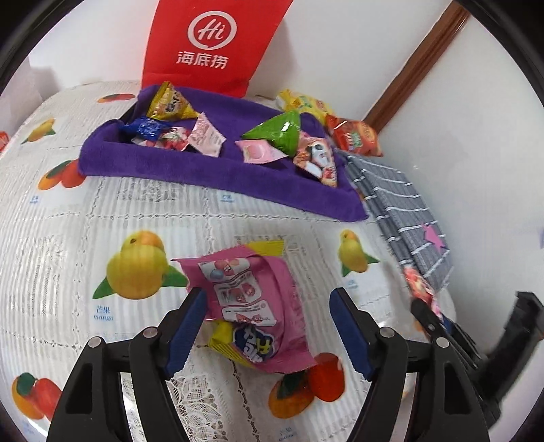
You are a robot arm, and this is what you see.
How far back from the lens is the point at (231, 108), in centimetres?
31.8 cm
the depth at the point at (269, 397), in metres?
0.126 m
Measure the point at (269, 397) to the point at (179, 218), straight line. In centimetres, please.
17.6 cm
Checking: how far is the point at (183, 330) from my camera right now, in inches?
3.0 in
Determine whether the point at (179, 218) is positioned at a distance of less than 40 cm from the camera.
yes
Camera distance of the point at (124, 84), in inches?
11.5 in
